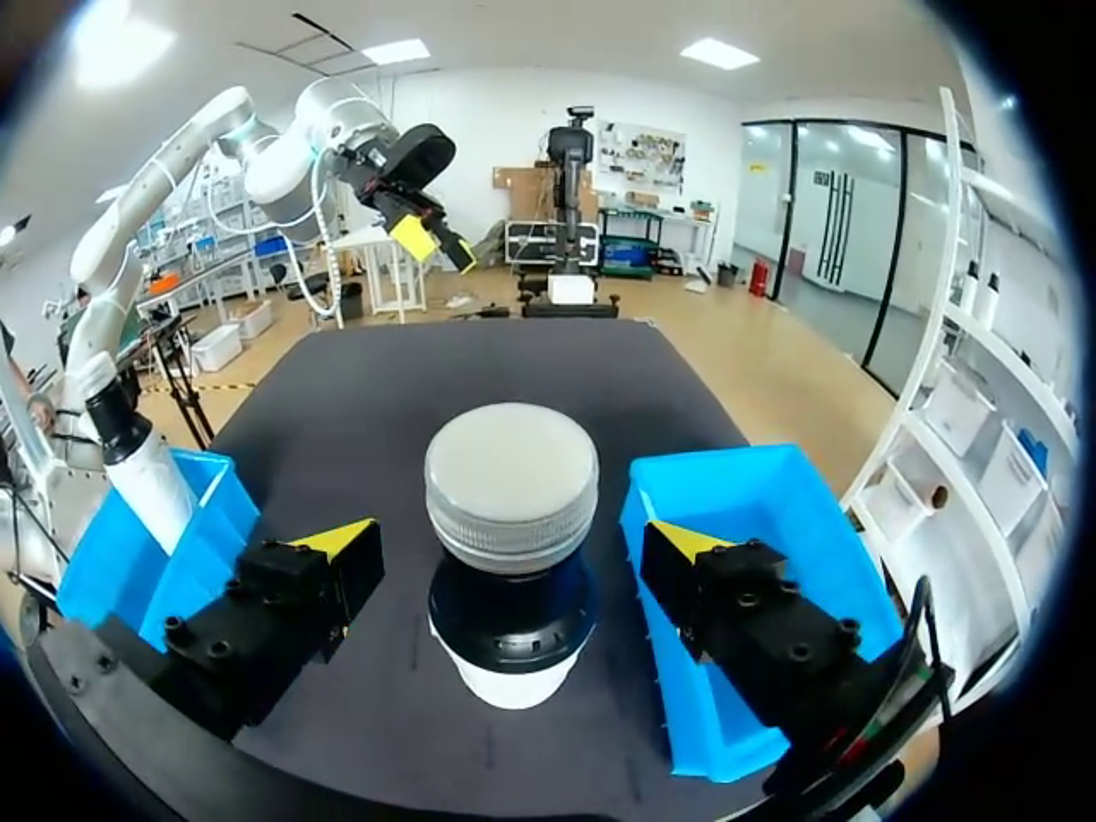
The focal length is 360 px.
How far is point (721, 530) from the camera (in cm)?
27.1
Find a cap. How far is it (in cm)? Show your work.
Pixel: (511, 466)
Opposite edges: (427, 488), (596, 488)
Span in the image = 596 - 427 = 169 px
Physical span ≈ 3.6 cm
Depth = focal length · physical span / span in the image = 360 · 3.6 / 169 = 7.7 cm
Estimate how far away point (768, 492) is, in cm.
28.0
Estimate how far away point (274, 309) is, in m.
2.898
